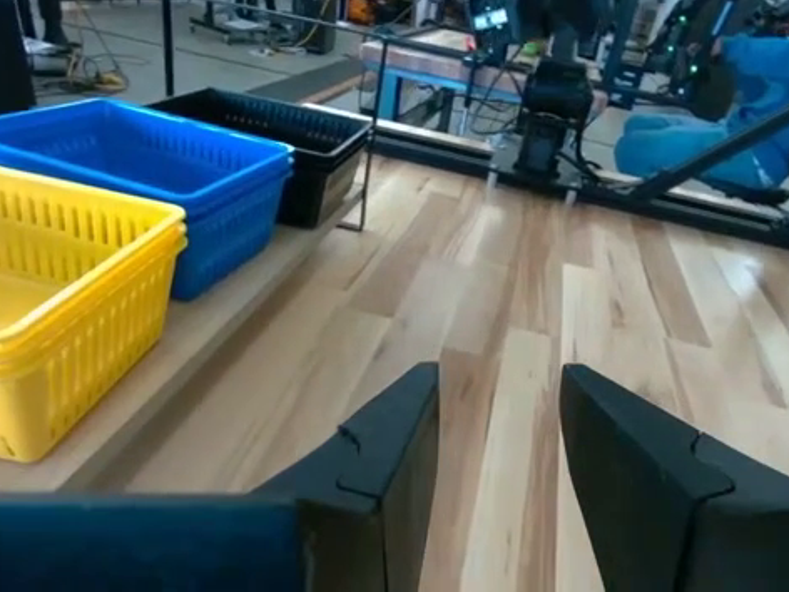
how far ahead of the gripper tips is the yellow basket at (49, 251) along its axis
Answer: 0.173 m
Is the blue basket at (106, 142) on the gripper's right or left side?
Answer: left
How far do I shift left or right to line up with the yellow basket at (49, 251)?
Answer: left by 0.225 m
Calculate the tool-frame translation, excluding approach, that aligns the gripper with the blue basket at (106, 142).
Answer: left by 0.260 m, up by 0.028 m
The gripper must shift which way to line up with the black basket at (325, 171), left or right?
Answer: left
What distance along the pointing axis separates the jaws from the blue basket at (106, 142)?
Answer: 0.293 m
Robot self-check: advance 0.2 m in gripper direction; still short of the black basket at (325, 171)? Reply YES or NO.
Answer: YES
